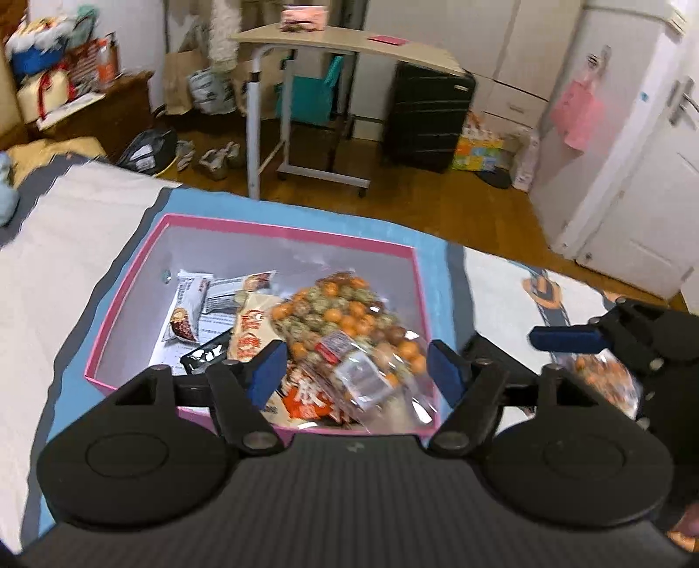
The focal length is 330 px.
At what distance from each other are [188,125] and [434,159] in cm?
135.0

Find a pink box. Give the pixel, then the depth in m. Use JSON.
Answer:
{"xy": [414, 281], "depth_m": 0.349}

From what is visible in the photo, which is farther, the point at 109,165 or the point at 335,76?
the point at 335,76

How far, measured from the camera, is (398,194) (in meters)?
1.394

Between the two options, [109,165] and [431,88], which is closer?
[109,165]

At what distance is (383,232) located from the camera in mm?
527

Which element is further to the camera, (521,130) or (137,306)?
(521,130)

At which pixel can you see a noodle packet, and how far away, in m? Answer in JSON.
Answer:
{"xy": [251, 326], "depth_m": 0.286}

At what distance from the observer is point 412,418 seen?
9.30 inches

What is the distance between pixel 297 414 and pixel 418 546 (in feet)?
0.805

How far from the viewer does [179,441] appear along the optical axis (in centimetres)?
5.3

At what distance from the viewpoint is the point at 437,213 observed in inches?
53.06

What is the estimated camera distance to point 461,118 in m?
1.324

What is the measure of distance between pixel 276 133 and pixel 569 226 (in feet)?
4.815

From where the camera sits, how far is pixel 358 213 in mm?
1264

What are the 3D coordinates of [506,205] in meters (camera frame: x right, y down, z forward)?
(0.772, -0.325, 1.503)

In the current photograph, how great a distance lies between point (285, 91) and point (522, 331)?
110.8cm

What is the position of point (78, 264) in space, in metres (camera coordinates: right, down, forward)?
(-0.443, -0.007, 0.387)

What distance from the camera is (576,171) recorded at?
1158 millimetres
